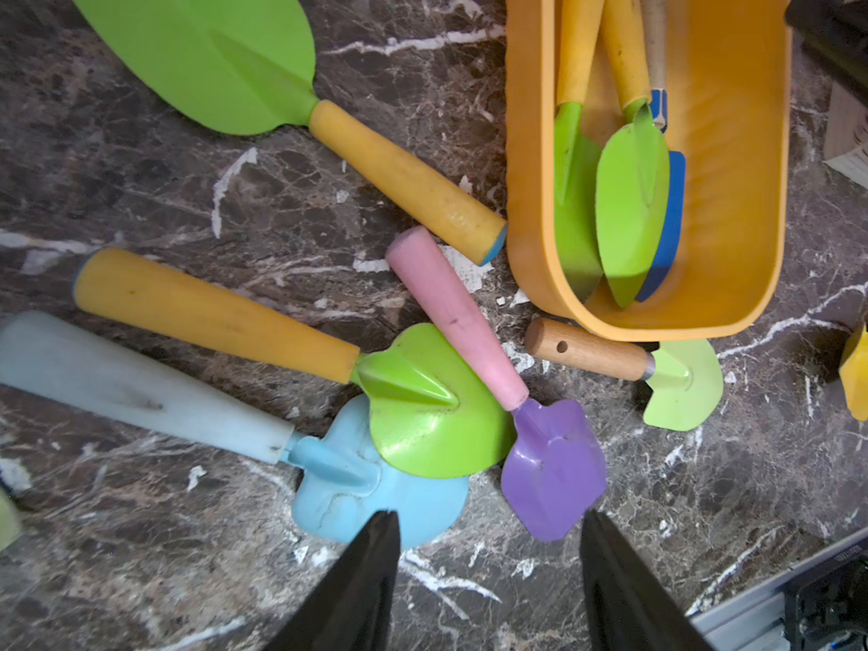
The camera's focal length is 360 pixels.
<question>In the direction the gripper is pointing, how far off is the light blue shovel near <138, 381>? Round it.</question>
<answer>5 centimetres</answer>
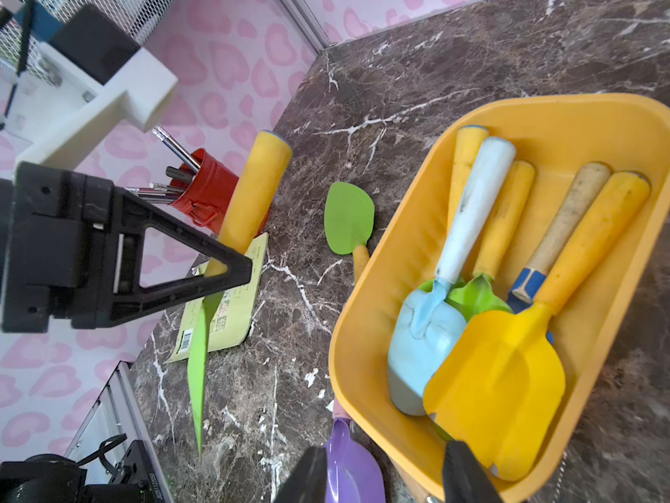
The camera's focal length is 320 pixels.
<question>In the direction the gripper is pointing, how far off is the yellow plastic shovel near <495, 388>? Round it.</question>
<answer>9 centimetres</answer>
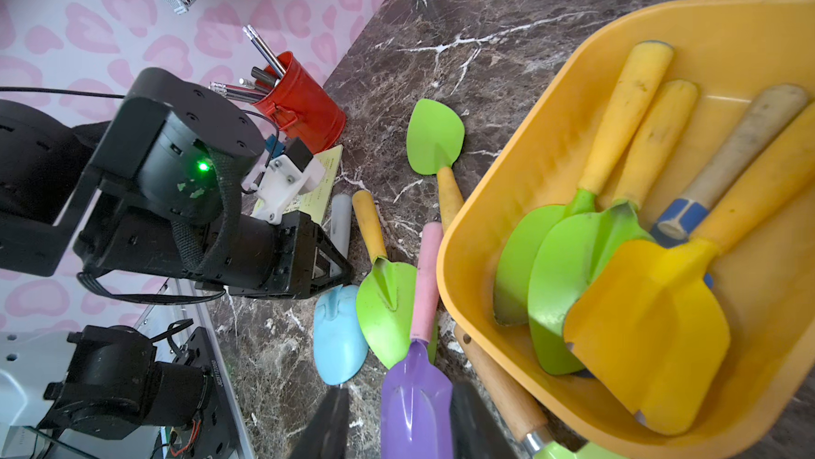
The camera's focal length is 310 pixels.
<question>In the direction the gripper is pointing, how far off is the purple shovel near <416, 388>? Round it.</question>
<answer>9 centimetres</answer>
